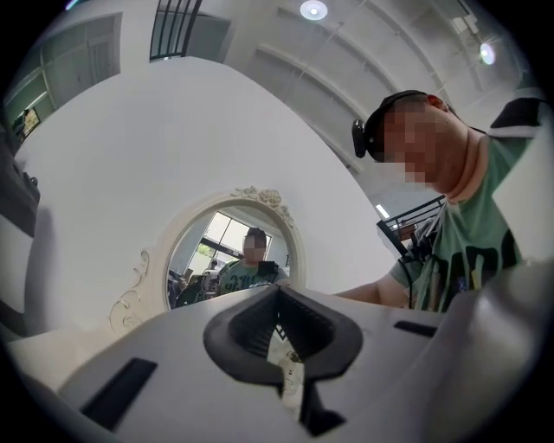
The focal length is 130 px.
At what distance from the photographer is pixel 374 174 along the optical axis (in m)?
4.376

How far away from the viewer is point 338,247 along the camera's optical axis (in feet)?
2.412

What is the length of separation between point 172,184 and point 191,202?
0.107 m

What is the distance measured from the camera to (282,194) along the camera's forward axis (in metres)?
0.649

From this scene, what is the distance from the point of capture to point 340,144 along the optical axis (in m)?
4.239

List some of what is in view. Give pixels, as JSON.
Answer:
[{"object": "mirror", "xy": [229, 260]}]

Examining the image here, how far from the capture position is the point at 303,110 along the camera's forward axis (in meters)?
3.548

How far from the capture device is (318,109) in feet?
11.265

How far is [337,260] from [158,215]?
0.838 m

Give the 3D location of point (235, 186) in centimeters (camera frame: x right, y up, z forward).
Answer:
(-17.6, 15.0, 52.3)

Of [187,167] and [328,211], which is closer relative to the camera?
[187,167]

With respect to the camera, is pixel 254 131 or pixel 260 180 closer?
pixel 260 180

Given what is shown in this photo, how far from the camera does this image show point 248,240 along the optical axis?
529 millimetres

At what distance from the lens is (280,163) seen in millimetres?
740

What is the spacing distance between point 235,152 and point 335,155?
1.209 m

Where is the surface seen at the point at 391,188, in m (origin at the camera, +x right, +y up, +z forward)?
(4.423, 1.326, 4.033)

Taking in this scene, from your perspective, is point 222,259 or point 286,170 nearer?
point 222,259

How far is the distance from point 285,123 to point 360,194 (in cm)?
104.8
